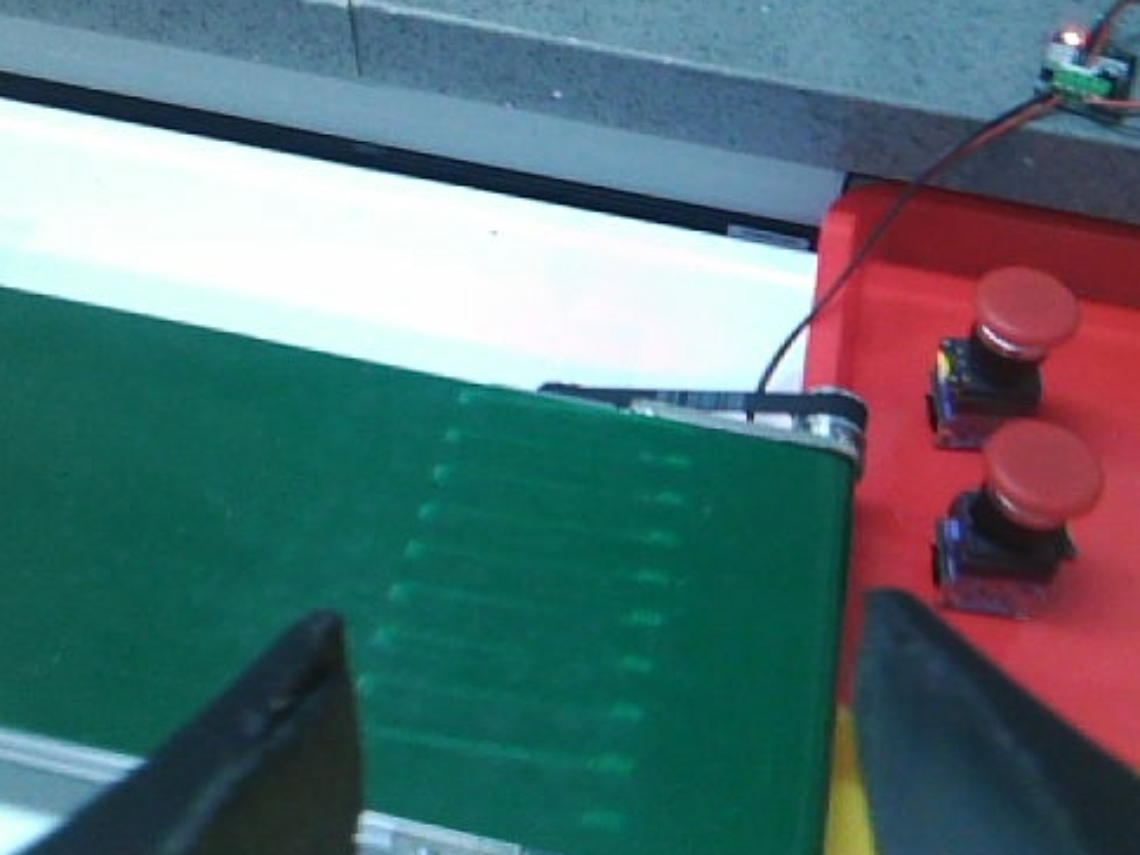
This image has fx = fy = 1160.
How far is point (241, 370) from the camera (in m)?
0.393
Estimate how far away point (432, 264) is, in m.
0.526
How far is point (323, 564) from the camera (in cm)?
35.0
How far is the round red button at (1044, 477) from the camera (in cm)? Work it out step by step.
Actual size: about 3.7 cm
Endpoints: (1007, 422), (1070, 516)
Size in the image = sqrt((1070 - 1007)^2 + (516 - 422)^2) = 113 px
Depth = focal length * actual size / size in the image = 1160 * 3.7 / 113 = 38.0 cm
